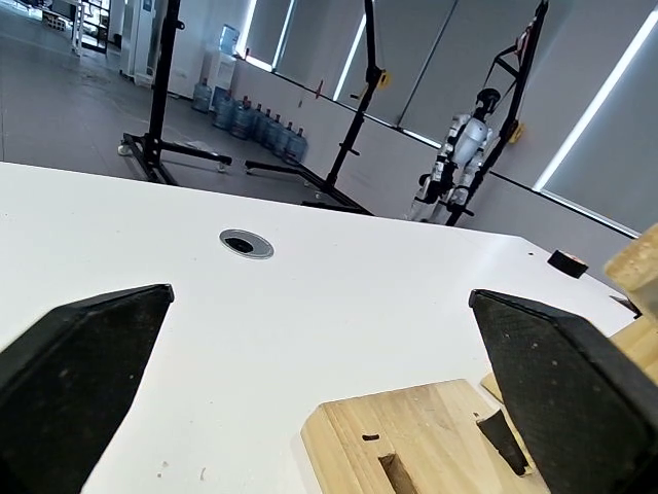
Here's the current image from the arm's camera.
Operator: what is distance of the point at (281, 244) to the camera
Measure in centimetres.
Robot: 37.6
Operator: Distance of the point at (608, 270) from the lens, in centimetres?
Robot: 13.8
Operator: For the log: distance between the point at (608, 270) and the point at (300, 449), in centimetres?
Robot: 17.4
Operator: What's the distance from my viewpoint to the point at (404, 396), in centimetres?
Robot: 20.0
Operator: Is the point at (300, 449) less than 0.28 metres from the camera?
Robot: yep
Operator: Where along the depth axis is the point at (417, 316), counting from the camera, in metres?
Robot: 0.363
